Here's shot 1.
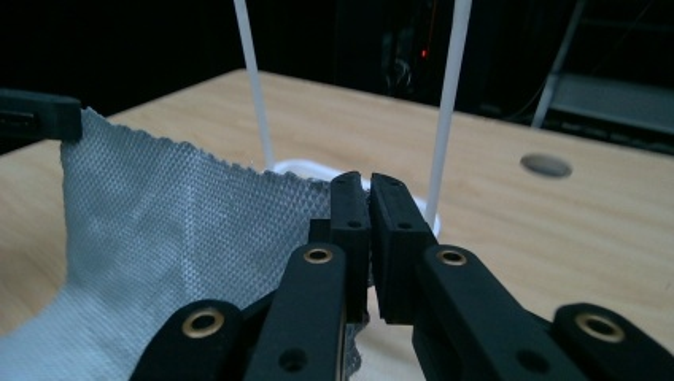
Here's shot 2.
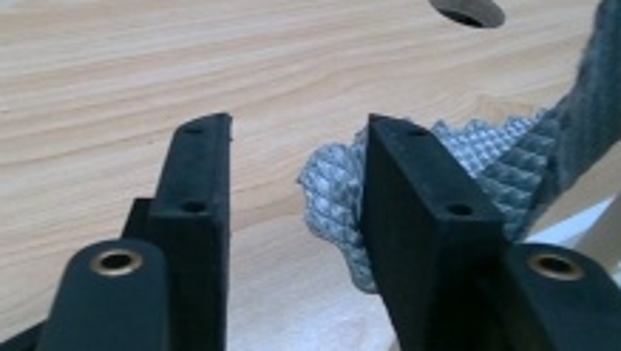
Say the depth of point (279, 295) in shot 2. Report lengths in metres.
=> Around 0.212 metres.
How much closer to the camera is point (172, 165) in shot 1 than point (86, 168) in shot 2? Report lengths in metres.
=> 0.054 metres.
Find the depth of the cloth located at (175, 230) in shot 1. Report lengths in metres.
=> Around 0.179 metres.
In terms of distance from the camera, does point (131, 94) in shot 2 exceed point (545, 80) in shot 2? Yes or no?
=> No.
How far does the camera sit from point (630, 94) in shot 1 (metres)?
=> Around 1.246 metres.
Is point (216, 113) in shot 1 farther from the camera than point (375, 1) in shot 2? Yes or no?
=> Yes.
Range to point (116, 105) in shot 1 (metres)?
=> Around 1.139 metres.
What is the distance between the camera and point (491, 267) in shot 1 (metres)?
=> Around 0.255 metres.
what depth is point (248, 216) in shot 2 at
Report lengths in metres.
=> Around 0.233 metres.
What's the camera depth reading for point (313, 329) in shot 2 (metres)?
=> Around 0.206 metres.
